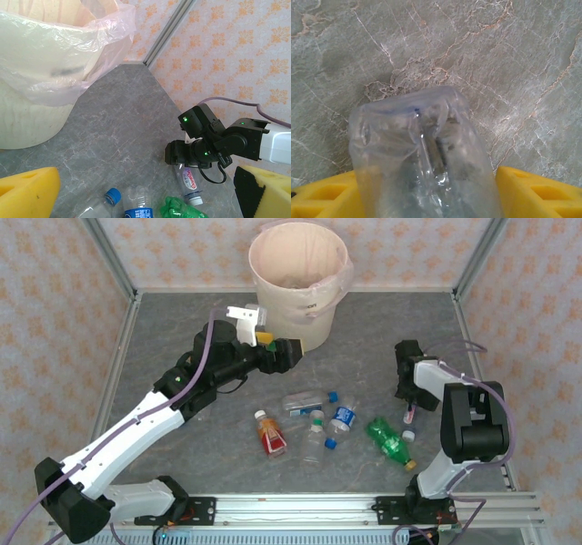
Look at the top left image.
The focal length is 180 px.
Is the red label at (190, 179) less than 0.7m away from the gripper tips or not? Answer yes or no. Yes.
